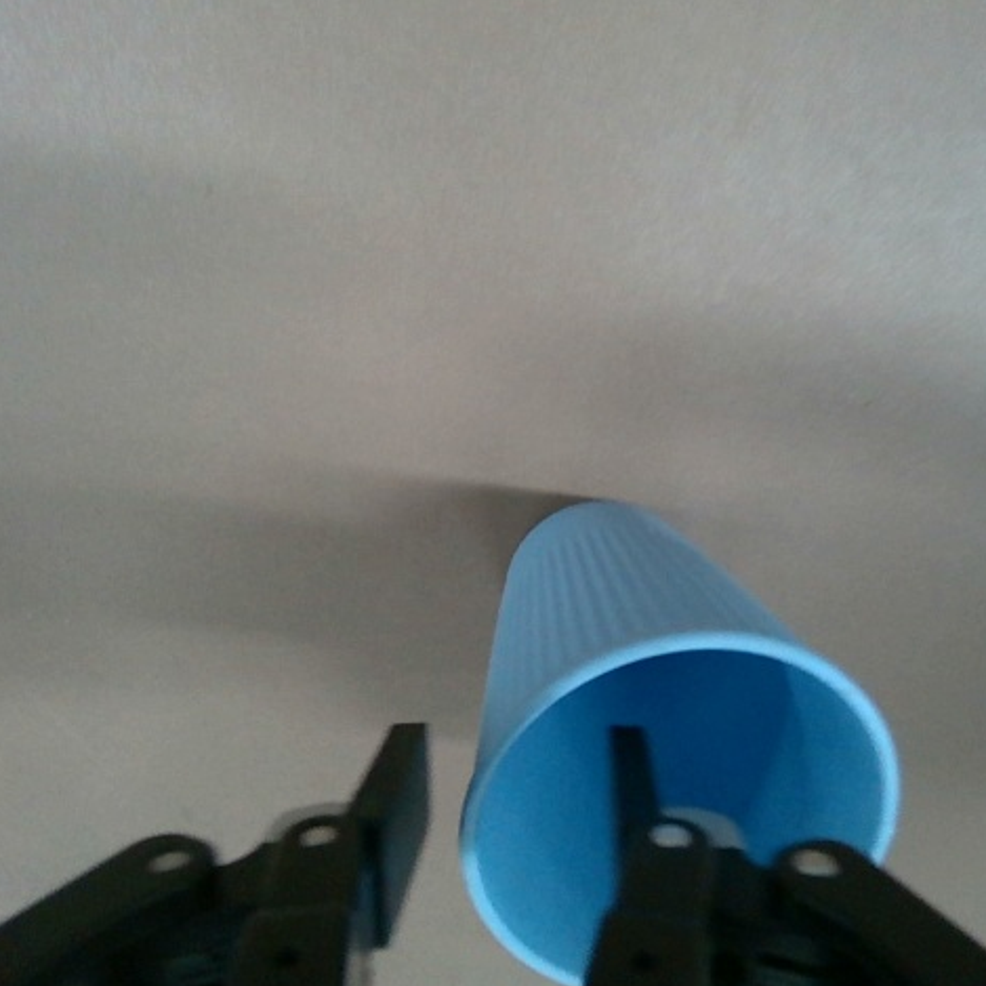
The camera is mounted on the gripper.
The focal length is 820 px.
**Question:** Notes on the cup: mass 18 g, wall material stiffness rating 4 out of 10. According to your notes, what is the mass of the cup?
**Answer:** 18 g

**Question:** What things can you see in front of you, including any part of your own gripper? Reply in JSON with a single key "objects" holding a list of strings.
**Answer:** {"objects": ["blue cup", "black gripper fingers", "plain greyish-beige surface"]}

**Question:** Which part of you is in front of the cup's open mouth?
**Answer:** The right gripper finger

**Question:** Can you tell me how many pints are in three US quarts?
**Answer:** There are six US pints in three US quarts.

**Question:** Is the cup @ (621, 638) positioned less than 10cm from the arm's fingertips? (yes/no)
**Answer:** Yes.

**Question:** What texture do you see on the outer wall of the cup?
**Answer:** Fine ridges running along its length

